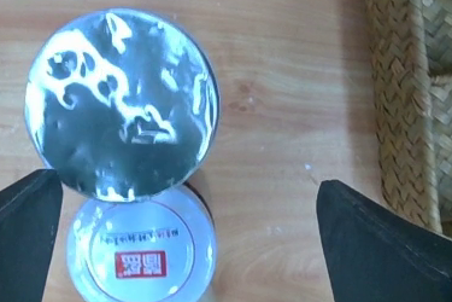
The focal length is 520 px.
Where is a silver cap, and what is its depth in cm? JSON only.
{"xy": [121, 112], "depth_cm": 14.4}
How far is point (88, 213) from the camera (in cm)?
20.7
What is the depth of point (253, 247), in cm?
30.6
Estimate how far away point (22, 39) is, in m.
0.296
